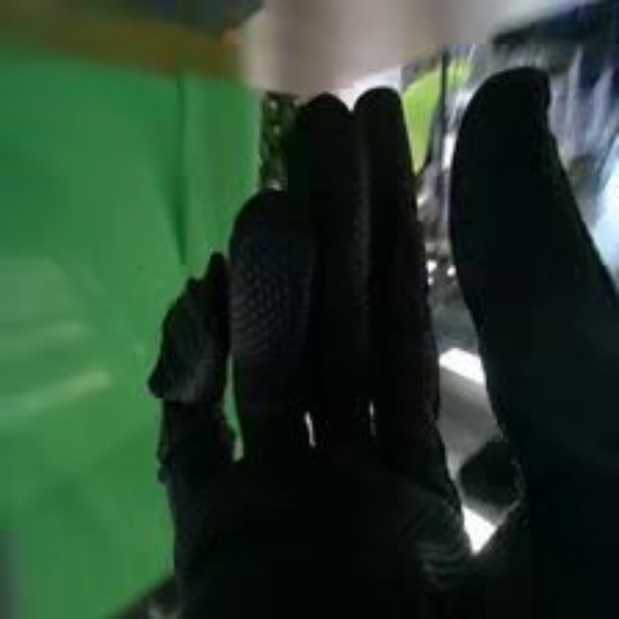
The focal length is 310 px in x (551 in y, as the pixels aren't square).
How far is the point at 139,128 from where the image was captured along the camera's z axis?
3.660 ft

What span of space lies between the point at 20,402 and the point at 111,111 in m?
0.59

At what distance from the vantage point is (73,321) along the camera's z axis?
3.418ft

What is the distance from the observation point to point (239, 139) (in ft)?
4.51

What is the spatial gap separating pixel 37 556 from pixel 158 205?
0.77 meters

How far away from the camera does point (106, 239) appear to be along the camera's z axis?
1077 millimetres

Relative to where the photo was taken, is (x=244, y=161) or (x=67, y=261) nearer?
(x=67, y=261)

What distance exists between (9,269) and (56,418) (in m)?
0.30

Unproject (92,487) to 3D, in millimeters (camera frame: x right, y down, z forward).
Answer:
(-798, 369, 1122)

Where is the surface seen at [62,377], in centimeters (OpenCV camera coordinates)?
(-83.8, 13.2, 103.5)

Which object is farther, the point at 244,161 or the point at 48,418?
the point at 244,161

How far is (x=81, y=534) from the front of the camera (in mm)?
1108

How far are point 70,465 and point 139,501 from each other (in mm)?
261

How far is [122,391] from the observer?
116.5 centimetres

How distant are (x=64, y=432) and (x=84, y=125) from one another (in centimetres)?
58.3

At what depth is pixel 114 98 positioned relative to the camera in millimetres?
1056

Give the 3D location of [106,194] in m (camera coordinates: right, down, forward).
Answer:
(-0.708, -0.217, 1.064)

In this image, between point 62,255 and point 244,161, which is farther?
point 244,161

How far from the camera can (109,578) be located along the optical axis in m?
1.18

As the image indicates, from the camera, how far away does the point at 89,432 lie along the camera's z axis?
1.10m

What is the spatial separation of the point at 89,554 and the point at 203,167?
3.014 feet
